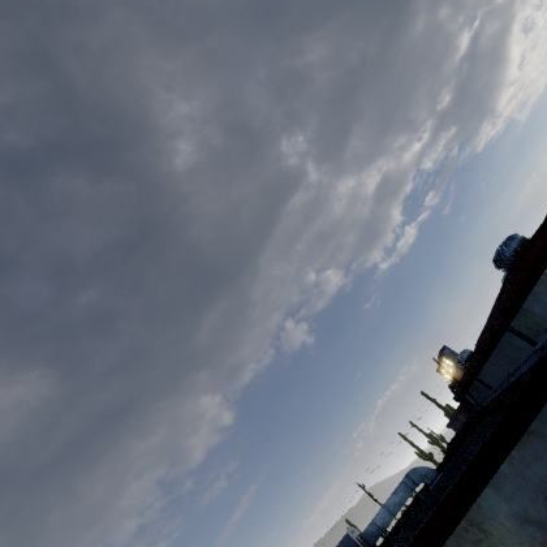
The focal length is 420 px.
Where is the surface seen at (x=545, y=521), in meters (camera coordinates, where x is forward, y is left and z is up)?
(4.21, -2.95, -2.69)

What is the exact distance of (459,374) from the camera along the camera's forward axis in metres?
20.3

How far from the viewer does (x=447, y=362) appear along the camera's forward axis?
64.6ft

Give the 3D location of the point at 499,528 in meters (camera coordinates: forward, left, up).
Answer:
(4.32, -2.51, -2.83)

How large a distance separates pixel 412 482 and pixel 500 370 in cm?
515

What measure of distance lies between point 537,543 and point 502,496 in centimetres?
52

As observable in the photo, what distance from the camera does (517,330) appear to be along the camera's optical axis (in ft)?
17.0

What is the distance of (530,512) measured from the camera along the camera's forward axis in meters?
4.28

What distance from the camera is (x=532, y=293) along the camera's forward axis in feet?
13.7

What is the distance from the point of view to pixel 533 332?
4.92 m

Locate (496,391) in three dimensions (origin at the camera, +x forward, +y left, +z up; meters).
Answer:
(8.58, -4.83, -2.57)

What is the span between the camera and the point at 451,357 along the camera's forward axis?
61.9 ft

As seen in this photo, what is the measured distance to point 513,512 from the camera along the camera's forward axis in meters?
4.34

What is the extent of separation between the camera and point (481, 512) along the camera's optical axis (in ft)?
14.5
